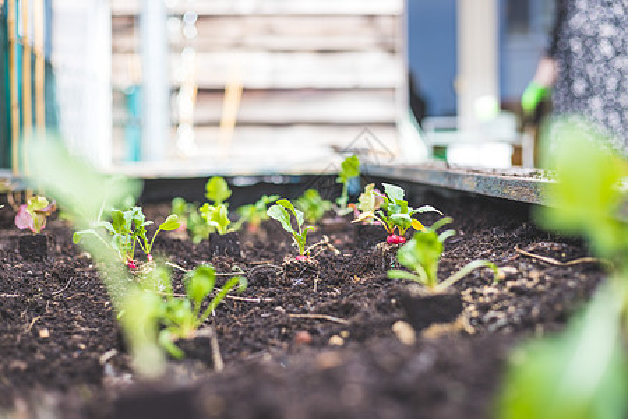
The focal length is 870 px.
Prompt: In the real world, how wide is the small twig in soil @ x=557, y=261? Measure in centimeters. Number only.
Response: 0.6

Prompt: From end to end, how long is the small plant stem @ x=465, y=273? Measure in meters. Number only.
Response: 0.064

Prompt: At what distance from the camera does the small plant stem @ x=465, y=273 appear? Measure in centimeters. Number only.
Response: 88.4

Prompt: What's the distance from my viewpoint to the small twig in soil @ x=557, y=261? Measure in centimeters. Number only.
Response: 93.0

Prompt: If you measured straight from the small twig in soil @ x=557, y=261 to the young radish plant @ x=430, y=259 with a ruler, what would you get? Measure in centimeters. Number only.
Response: 15.3

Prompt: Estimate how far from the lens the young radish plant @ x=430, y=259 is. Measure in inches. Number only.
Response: 34.5

